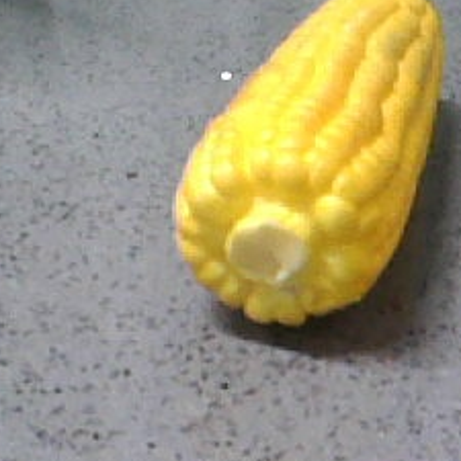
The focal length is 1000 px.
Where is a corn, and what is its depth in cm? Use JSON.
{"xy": [294, 197], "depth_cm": 20.4}
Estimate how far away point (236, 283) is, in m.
0.218
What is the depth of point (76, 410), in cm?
20.2
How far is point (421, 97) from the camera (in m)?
0.260
